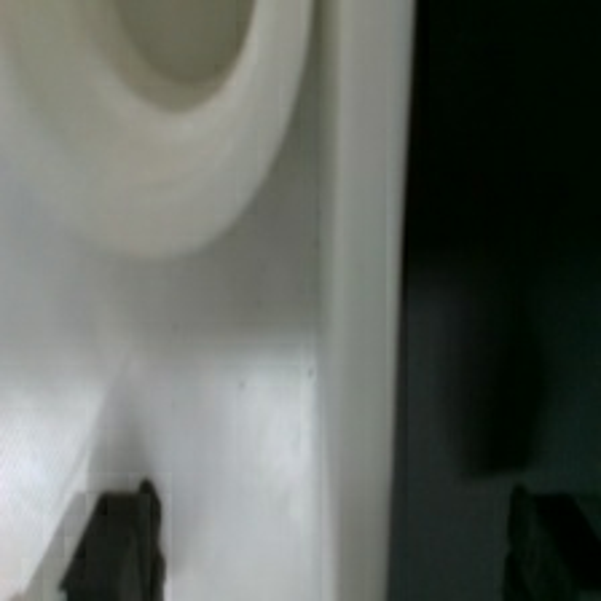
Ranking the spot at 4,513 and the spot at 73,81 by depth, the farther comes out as the spot at 4,513.
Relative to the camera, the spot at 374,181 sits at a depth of 8 cm.
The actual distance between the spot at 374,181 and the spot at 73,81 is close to 5 cm.
